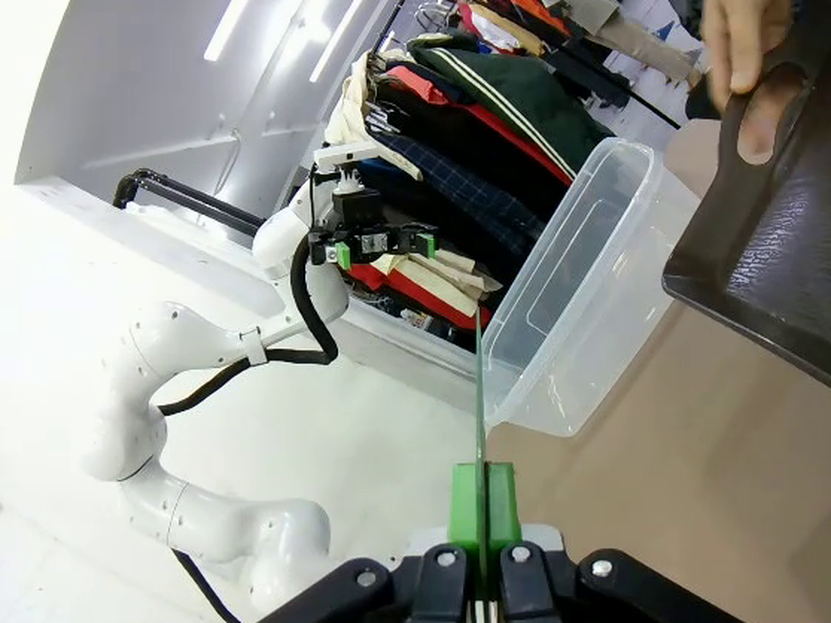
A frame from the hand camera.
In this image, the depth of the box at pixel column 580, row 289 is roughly 48.1 centimeters.
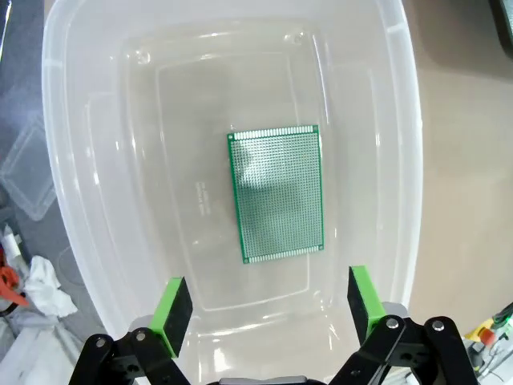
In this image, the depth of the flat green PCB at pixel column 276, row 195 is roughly 25.7 centimeters.
